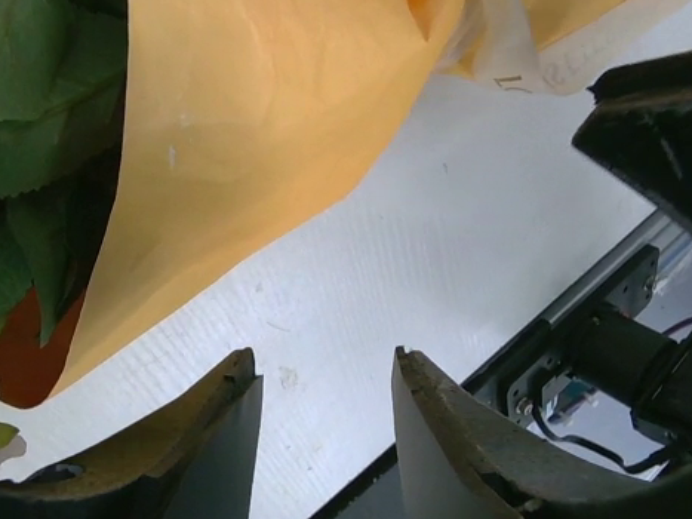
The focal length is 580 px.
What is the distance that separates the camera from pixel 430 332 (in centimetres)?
35.4

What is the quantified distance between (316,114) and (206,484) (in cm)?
9.2

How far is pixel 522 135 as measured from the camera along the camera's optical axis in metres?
0.333

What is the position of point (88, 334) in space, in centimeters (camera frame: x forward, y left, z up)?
(13.0, 5.9, -1.7)

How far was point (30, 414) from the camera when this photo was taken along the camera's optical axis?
0.209 metres

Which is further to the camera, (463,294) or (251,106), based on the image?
(463,294)

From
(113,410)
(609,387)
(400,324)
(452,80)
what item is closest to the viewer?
(113,410)

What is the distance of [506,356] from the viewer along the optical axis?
16.70 inches

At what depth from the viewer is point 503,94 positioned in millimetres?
308

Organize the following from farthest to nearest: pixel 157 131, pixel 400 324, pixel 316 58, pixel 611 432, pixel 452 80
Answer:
pixel 611 432
pixel 400 324
pixel 452 80
pixel 316 58
pixel 157 131

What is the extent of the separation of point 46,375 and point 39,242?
0.036 m

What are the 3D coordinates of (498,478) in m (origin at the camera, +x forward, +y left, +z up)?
(0.068, -0.018, -0.026)

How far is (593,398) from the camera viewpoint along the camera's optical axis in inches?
21.01

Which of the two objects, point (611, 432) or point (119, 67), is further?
point (611, 432)

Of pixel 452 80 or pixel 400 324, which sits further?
pixel 400 324

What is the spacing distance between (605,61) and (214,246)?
0.203 meters

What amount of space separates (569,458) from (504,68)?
0.171 meters

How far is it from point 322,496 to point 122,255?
0.270 m

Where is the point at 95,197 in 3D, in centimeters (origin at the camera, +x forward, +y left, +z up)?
(13.1, 5.7, 1.4)

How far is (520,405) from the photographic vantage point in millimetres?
445

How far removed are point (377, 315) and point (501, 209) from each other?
10.2cm

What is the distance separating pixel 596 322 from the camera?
455 mm

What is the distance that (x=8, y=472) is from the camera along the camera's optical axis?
0.211m
